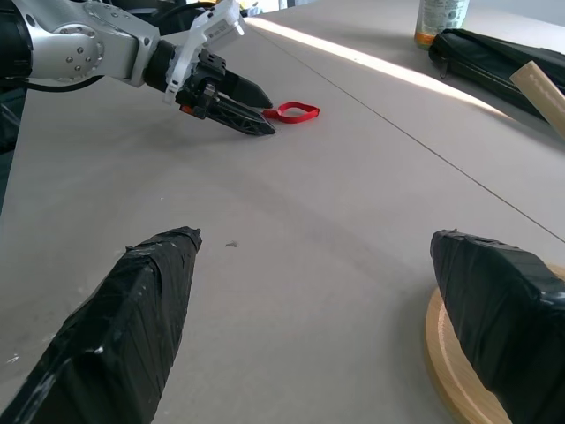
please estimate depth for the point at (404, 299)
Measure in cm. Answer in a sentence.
Seen from the camera, the point at (404, 299) lies at a depth of 19.9 centimetres.
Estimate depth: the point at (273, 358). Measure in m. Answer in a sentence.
In camera coordinates, the point at (273, 358) has a depth of 0.182 metres.
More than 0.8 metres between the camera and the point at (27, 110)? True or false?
False.
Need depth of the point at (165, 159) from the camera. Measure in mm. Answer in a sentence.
The point at (165, 159) lies at roughly 323 millimetres from the camera.
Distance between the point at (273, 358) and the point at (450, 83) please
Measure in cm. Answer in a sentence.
In the real scene, the point at (273, 358) and the point at (450, 83) are separated by 36.9 centimetres, point to point.
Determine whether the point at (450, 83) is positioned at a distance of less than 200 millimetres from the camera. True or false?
False.
